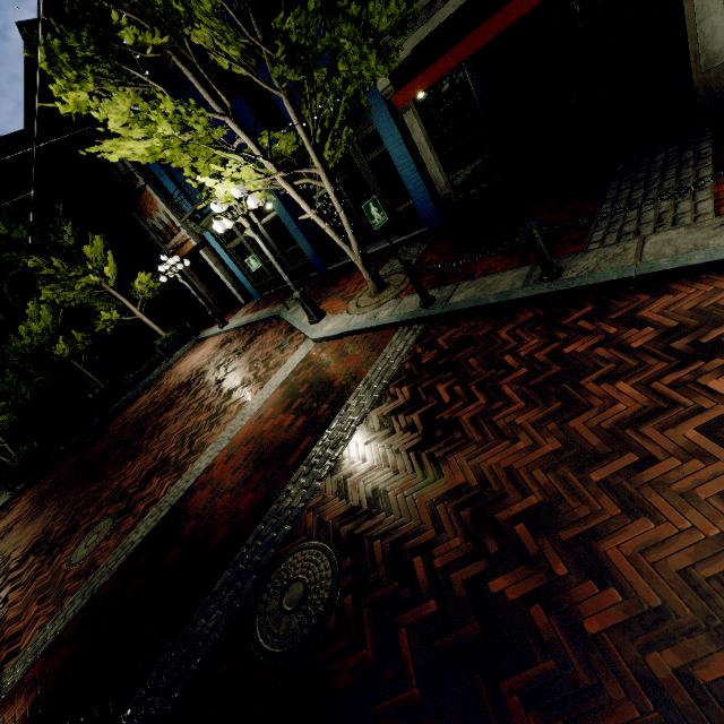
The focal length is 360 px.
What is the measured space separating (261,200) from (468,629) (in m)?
7.97

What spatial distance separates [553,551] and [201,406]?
8872 millimetres

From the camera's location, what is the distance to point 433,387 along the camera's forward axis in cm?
464

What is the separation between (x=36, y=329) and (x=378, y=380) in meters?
15.6

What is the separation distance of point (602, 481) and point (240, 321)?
14258 mm

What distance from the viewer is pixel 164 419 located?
1051 centimetres

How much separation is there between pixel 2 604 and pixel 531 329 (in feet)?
34.2

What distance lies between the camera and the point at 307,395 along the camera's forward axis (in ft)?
21.3

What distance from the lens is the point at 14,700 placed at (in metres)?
4.45

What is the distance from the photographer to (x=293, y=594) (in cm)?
339

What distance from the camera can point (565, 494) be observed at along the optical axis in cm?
274

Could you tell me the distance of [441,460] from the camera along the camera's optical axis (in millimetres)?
3648

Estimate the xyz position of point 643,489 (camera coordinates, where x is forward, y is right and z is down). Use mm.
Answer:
(2486, 1931, 874)

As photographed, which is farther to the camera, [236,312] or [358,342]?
[236,312]

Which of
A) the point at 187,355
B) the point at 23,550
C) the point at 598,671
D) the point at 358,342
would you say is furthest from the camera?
the point at 187,355

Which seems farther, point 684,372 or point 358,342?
point 358,342

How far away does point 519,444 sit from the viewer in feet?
10.8

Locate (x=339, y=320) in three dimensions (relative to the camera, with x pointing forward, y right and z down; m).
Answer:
(8.19, -0.50, -0.93)

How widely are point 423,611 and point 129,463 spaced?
9104mm

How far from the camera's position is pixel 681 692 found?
174cm

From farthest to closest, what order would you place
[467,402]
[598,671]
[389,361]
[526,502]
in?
[389,361] → [467,402] → [526,502] → [598,671]

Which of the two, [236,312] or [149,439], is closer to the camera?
[149,439]

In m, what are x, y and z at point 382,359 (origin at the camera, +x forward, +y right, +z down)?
(5.96, 0.34, -0.05)
